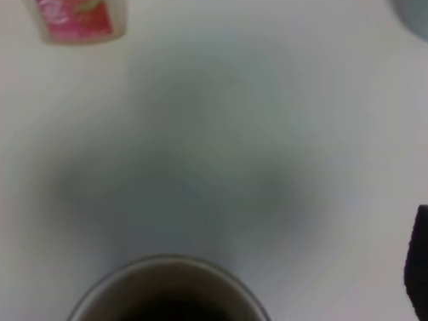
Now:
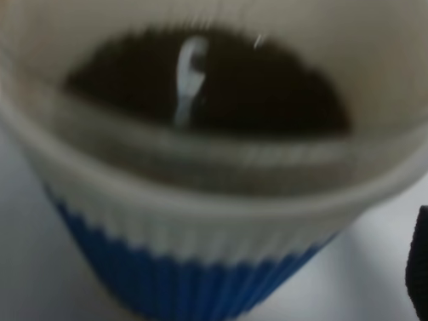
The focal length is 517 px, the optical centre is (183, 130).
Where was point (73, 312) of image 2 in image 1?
out of view
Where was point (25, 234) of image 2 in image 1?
out of view
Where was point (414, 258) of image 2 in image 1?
on the gripper
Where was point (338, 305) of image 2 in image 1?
out of view
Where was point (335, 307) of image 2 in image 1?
out of view
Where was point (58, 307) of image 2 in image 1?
out of view
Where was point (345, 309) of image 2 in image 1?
out of view
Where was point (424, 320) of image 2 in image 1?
on the gripper
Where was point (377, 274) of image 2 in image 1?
out of view
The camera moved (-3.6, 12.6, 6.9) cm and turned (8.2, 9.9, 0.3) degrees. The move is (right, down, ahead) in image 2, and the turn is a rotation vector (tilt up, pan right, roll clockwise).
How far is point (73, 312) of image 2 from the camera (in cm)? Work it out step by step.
Same point in image 1: out of view, so can't triangulate
Estimated depth: about 13.2 cm
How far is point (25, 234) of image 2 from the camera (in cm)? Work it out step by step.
Same point in image 1: out of view, so can't triangulate
Estimated depth: about 14.3 cm
